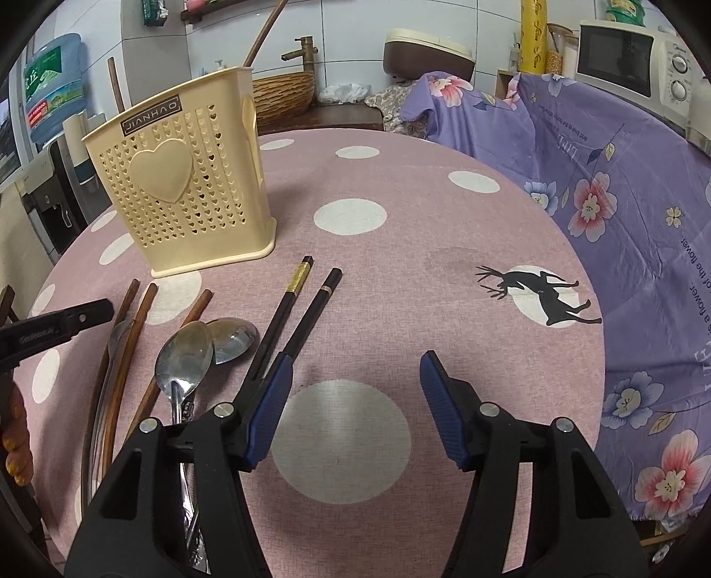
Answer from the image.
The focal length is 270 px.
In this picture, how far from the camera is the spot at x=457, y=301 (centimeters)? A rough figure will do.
approx. 18 centimeters
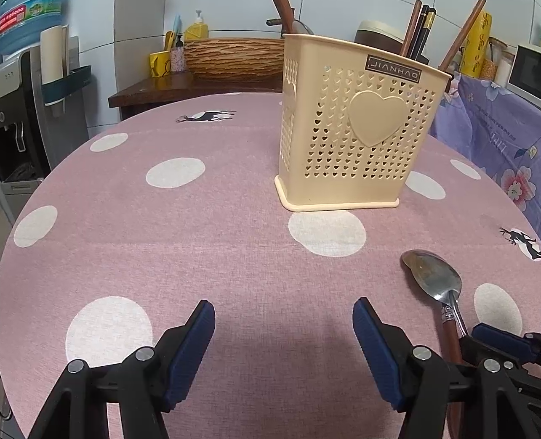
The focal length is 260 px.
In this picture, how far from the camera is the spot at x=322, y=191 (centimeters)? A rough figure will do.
approx. 23 centimeters
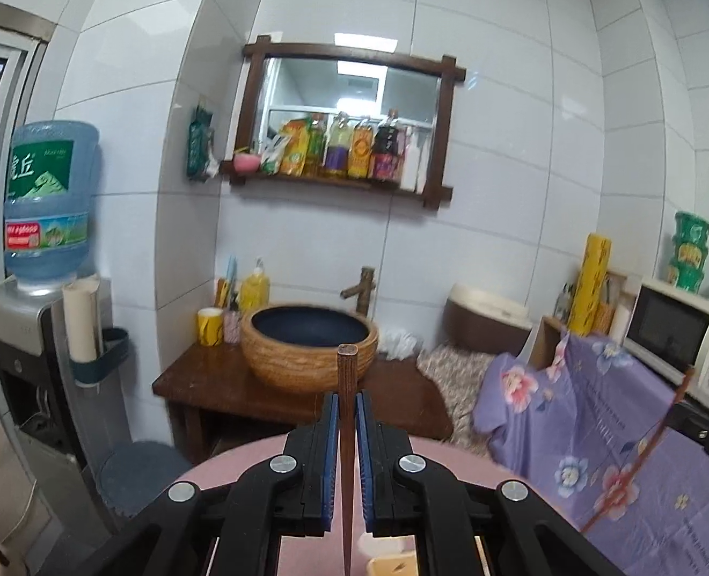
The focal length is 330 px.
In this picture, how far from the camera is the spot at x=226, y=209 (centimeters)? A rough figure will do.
approx. 107 centimeters
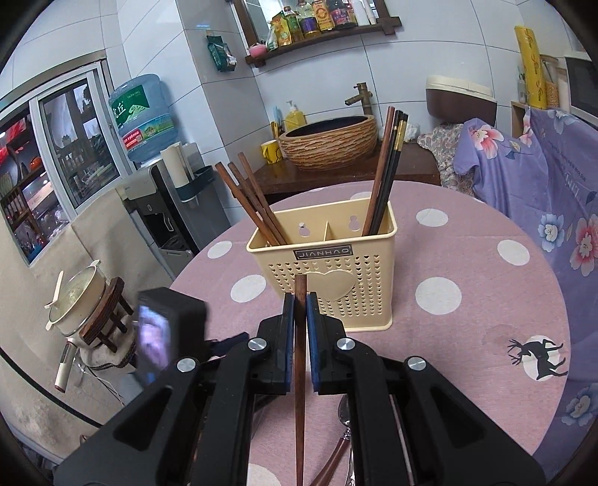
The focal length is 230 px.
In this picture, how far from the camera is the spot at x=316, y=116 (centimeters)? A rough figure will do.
approx. 102 centimeters
